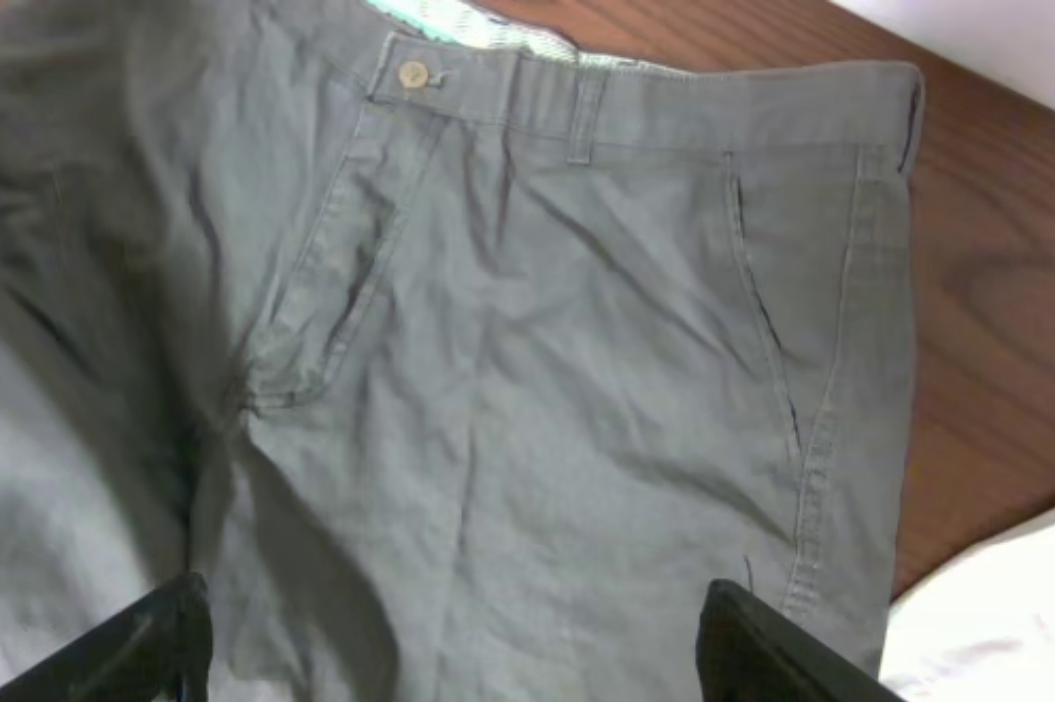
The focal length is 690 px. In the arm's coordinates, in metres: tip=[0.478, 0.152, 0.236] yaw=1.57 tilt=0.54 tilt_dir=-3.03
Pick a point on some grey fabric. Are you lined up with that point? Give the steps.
Grey fabric: at (434, 358)
Where the gripper would land: (488, 505)
Offset right in the image: about -0.026 m
Offset up in the image: about 0.071 m
Image right, in the arm's axes = (cos(yaw), sin(yaw)) = (cos(1.57), sin(1.57)) = (0.001, 1.000)
Image up, in the arm's axes = (-sin(yaw), cos(yaw)) = (-1.000, 0.001)
Move = offset right * image right + offset up * image up = -0.026 * (0.001, 1.000) + 0.071 * (-1.000, 0.001) = (-0.071, -0.026) m
Target = tip + move = (0.478, 0.152) + (-0.071, -0.026) = (0.407, 0.126) m
Distance to move = sqrt((-0.071)^2 + (-0.026)^2) = 0.076 m
Lined up (within 0.02 m)? 0.076 >= 0.02, so no
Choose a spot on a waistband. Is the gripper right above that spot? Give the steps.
Waistband: at (628, 105)
Where the gripper would land: (488, 505)
Offset right in the image: about 0.069 m
Offset up in the image: about 0.199 m
Image right, in the arm's axes = (cos(yaw), sin(yaw)) = (cos(1.57), sin(1.57)) = (0.001, 1.000)
Image up, in the arm's axes = (-sin(yaw), cos(yaw)) = (-1.000, 0.001)
Move = offset right * image right + offset up * image up = 0.069 * (0.001, 1.000) + 0.199 * (-1.000, 0.001) = (-0.199, 0.069) m
Target = tip + move = (0.478, 0.152) + (-0.199, 0.069) = (0.279, 0.221) m
Distance to move = sqrt((-0.199)^2 + 0.069^2) = 0.211 m
Lined up (within 0.02 m)? 0.211 >= 0.02, so no
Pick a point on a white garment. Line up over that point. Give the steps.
White garment: at (1011, 658)
Where the gripper would land: (488, 505)
Offset right in the image: about 0.225 m
Offset up in the image: about -0.061 m
Image right, in the arm's axes = (cos(yaw), sin(yaw)) = (cos(1.57), sin(1.57)) = (0.001, 1.000)
Image up, in the arm's axes = (-sin(yaw), cos(yaw)) = (-1.000, 0.001)
Move = offset right * image right + offset up * image up = 0.225 * (0.001, 1.000) + (-0.061) * (-1.000, 0.001) = (0.061, 0.225) m
Target = tip + move = (0.478, 0.152) + (0.061, 0.225) = (0.539, 0.377) m
Distance to move = sqrt(0.061^2 + 0.225^2) = 0.233 m
Lined up to begin with (within 0.02 m)? 0.233 >= 0.02, so no
